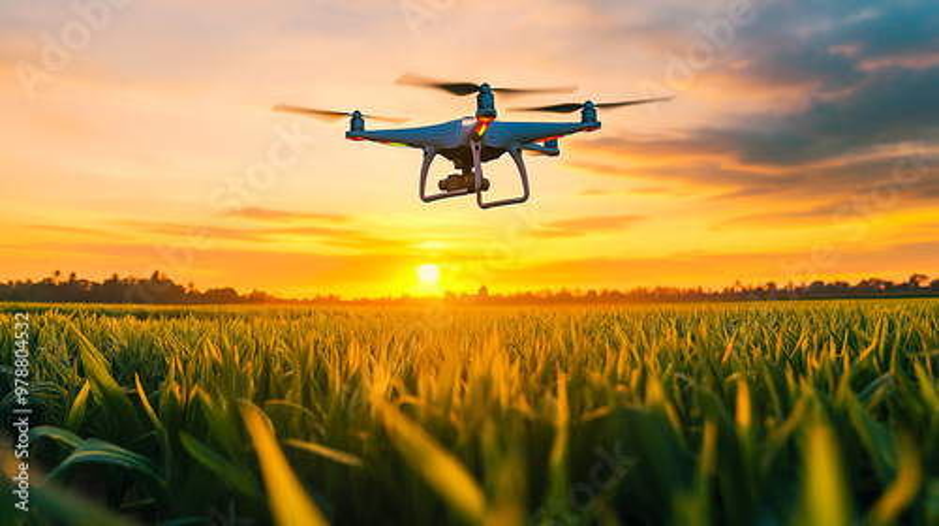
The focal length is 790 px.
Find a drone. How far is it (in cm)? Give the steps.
Pixel: (474, 134)
Edge pixels: (275, 108), (673, 96)
Apparent size = sqrt((673 - 275)**2 + (108 - 96)**2) = 398 px
Physical size ~ 54.5 cm
Depth = focal length * physical size / apparent size = 790 * 54.5 / 398 = 108.2 cm
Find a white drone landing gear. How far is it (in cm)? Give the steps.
Pixel: (472, 179)
Edge pixels: (421, 179), (526, 177)
Apparent size = sqrt((526 - 421)**2 + (179 - 177)**2) = 105 px
Physical size ~ 14.4 cm
Depth = focal length * physical size / apparent size = 790 * 14.4 / 105 = 108.3 cm
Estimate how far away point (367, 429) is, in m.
0.324
